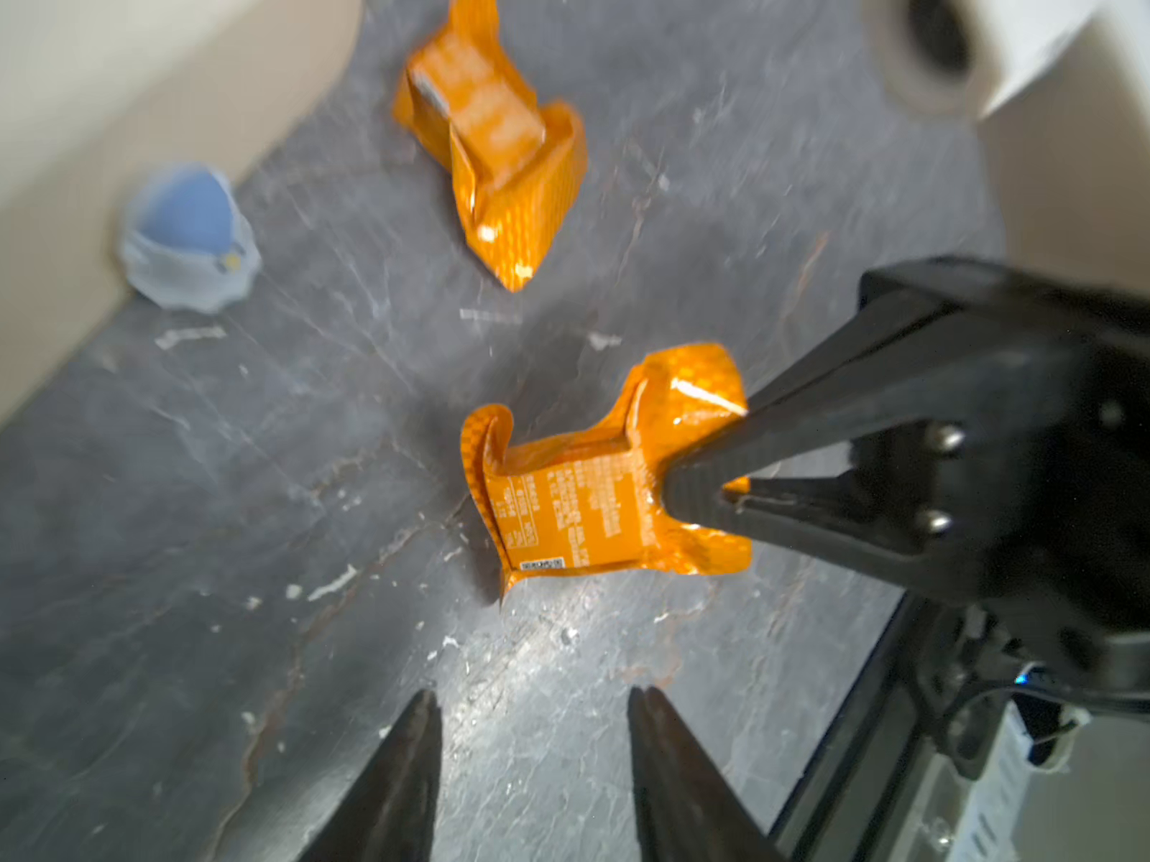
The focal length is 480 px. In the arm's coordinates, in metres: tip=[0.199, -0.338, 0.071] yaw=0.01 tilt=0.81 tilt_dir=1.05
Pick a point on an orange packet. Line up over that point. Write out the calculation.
Orange packet: at (508, 145)
Where the gripper would land: (445, 652)
Gap right in the image ≈ 0.011 m
Gap up in the image ≈ 0.155 m
Image right, in the arm's axes = (cos(yaw), sin(yaw)) = (cos(0.01), sin(0.01)) = (1.000, 0.010)
Image up, in the arm's axes = (-sin(yaw), cos(yaw)) = (-0.010, 1.000)
Move = gap right * image right + gap up * image up = 0.011 * (1.000, 0.010) + 0.155 * (-0.010, 1.000) = (0.009, 0.155) m
Target = tip + move = (0.199, -0.338) + (0.009, 0.155) = (0.208, -0.183) m
Distance to move = sqrt(0.009^2 + 0.155^2) = 0.155 m
Lined up already (within 0.02 m)? 0.155 >= 0.02, so no
